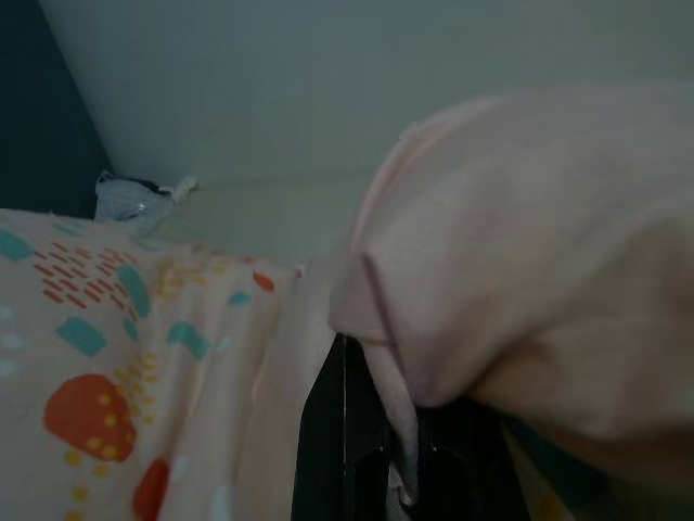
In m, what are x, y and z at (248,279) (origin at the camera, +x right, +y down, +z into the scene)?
(-0.062, 0.014, 0.274)

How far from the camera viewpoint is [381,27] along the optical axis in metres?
0.831

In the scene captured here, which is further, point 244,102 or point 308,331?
point 244,102

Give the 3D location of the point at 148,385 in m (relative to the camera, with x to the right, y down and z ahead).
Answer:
(-0.091, 0.058, 0.198)

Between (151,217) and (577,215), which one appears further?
(151,217)

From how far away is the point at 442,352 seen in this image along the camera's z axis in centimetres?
6.4

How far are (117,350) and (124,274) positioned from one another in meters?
0.051

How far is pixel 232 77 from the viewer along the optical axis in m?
0.916

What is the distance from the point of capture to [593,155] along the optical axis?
64 millimetres

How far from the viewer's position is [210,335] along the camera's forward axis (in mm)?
234

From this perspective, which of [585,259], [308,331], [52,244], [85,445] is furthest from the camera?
[52,244]

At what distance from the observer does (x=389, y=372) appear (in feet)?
0.226

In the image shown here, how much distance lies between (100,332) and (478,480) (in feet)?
0.616

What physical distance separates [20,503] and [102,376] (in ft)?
0.164

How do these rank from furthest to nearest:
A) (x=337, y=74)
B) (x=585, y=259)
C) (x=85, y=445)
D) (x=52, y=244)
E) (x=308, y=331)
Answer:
(x=337, y=74) > (x=52, y=244) > (x=85, y=445) > (x=308, y=331) > (x=585, y=259)

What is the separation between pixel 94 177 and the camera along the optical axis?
99.2cm

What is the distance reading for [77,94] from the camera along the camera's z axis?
0.948 metres

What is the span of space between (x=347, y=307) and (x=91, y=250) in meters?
0.212

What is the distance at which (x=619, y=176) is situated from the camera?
62 mm

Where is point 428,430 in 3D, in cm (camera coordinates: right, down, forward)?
(1.2, 2.6, 6.5)

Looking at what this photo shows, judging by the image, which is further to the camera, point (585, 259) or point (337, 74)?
point (337, 74)

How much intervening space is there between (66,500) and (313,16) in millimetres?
873
